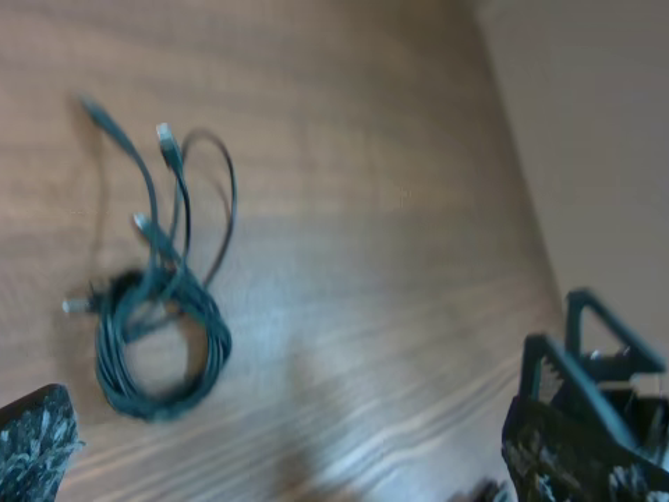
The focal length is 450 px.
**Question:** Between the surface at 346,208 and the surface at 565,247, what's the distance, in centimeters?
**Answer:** 54

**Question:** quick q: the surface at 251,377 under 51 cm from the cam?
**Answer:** yes

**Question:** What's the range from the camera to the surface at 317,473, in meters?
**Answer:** 0.38

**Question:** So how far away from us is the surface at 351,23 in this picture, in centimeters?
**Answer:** 57

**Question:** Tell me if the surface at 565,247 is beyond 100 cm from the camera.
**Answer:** no

